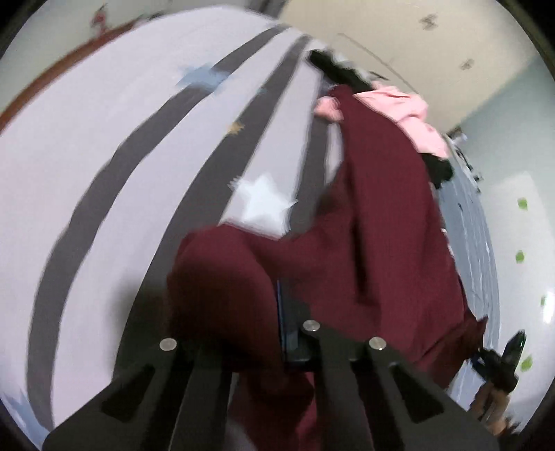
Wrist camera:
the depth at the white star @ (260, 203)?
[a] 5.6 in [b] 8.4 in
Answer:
b
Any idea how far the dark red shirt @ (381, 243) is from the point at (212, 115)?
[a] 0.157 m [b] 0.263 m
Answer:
b
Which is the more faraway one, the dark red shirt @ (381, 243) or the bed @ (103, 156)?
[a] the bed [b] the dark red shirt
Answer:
b
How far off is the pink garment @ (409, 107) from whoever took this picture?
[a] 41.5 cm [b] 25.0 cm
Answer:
a
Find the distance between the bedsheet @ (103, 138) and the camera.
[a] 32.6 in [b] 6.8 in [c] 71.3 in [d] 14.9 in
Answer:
b
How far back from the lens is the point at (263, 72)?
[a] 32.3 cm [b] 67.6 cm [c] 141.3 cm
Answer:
a
